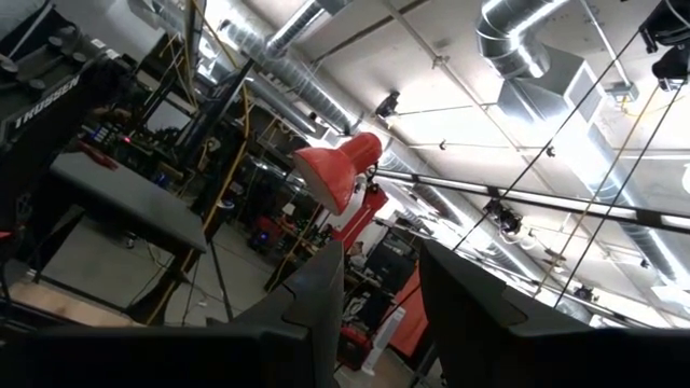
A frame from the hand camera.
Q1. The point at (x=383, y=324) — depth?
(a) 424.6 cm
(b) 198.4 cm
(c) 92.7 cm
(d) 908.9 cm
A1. a

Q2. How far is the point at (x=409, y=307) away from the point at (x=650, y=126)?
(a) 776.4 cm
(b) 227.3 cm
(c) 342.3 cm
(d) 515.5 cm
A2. c

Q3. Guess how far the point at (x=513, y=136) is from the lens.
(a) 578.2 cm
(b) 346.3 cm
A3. b

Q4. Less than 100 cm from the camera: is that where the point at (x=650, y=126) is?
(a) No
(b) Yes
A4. a

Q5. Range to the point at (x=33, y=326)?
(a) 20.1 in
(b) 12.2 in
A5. a

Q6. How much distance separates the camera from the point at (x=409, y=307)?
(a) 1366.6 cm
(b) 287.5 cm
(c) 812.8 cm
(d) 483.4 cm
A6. d

